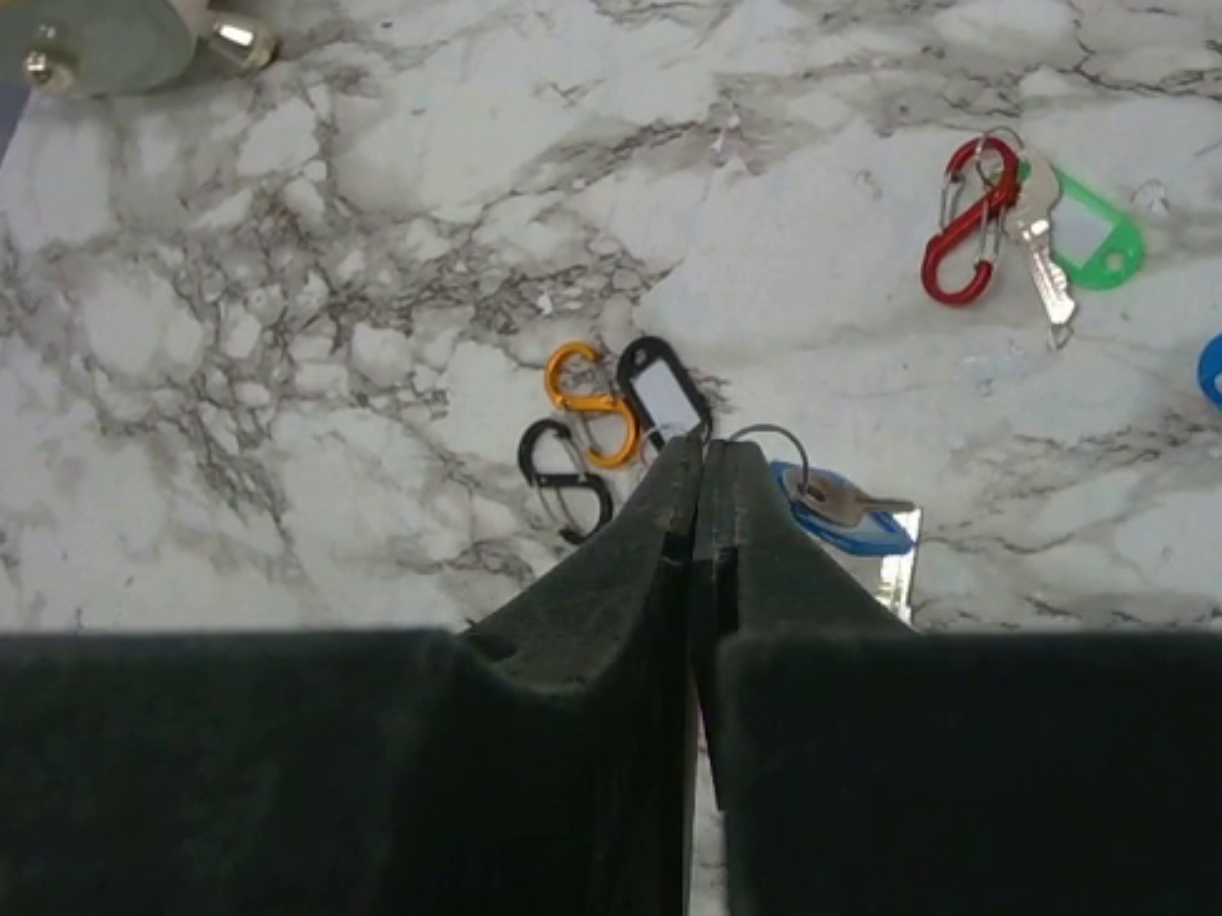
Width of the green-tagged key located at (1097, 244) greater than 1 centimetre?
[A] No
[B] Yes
B

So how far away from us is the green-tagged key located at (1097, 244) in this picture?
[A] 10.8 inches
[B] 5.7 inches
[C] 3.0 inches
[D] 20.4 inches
A

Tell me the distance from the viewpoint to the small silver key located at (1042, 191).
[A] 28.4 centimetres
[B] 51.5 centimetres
A

